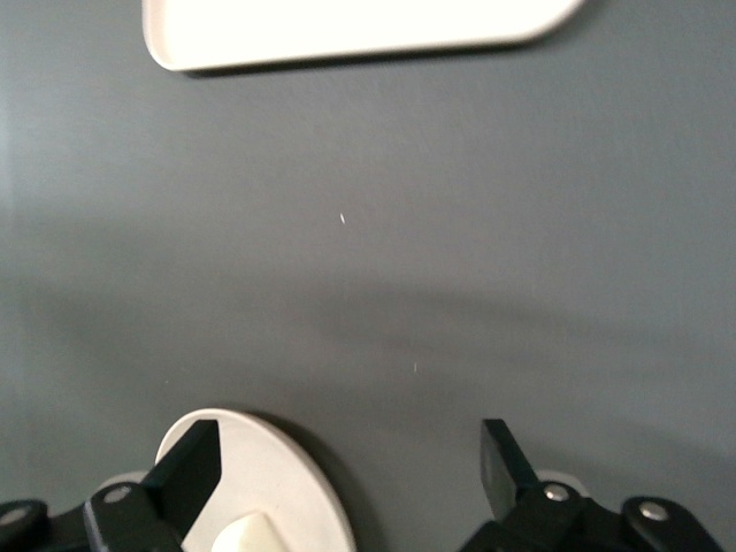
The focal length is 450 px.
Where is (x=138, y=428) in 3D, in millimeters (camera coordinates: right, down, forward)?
(-215, 139, 407)

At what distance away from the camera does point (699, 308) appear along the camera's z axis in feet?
0.635

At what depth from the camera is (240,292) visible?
32.5 cm

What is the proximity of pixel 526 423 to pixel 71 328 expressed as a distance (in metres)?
0.438

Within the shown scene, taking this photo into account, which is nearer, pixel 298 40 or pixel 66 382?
pixel 298 40

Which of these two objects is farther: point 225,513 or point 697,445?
point 225,513

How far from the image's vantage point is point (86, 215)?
1.343 ft

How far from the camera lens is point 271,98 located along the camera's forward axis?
292 millimetres

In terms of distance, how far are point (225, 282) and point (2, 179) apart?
13.56 inches

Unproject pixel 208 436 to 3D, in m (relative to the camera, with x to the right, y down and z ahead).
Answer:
(-0.052, 0.051, 0.142)

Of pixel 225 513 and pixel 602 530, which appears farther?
pixel 225 513

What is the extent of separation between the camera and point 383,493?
286 millimetres

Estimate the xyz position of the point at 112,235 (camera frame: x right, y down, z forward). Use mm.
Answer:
(-231, -38, 394)

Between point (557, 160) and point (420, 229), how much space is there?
7.9 centimetres

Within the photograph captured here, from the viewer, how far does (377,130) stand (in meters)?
0.258

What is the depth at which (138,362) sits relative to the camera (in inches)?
15.60

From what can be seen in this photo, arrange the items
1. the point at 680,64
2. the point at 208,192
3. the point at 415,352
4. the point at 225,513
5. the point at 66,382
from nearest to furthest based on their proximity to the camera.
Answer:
1. the point at 680,64
2. the point at 415,352
3. the point at 208,192
4. the point at 225,513
5. the point at 66,382

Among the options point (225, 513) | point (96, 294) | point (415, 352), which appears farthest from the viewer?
point (96, 294)

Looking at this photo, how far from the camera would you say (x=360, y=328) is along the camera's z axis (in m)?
0.279

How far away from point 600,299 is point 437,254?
0.085 metres

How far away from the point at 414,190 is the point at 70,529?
0.207 meters

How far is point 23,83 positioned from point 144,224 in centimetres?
22.5

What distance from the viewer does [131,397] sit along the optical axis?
0.407m
